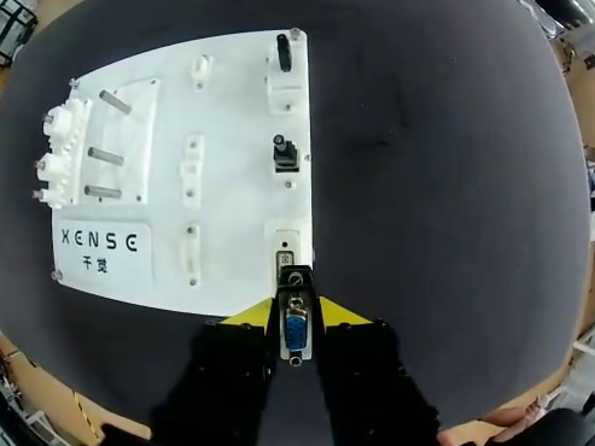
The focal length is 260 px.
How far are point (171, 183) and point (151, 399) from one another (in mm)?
245

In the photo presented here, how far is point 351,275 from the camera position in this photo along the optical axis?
201 mm

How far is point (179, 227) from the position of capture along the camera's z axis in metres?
0.193

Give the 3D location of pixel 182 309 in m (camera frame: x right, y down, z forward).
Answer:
(-0.098, 0.075, 0.195)

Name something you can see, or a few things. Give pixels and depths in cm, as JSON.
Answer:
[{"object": "board", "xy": [238, 218], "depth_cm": 19.3}, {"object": "white socket", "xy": [285, 251], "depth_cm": 13.6}, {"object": "metal multi-pin plug", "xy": [296, 330], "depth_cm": 10.0}]

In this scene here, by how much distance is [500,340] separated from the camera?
0.202 meters

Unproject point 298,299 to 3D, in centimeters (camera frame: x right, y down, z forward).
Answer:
(0.0, 3.2, 10.2)

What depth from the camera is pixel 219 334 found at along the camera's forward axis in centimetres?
8.1

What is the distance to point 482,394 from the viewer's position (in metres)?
0.203

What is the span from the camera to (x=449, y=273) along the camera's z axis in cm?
20.1

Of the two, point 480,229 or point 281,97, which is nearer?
point 281,97

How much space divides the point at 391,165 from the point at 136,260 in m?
0.235

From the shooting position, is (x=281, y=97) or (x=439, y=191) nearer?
(x=281, y=97)

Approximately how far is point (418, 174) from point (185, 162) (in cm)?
19.5

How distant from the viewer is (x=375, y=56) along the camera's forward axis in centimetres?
19.7

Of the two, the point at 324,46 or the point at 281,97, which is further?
the point at 324,46

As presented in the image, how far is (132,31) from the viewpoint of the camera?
7.77 inches

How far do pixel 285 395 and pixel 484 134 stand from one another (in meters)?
0.325
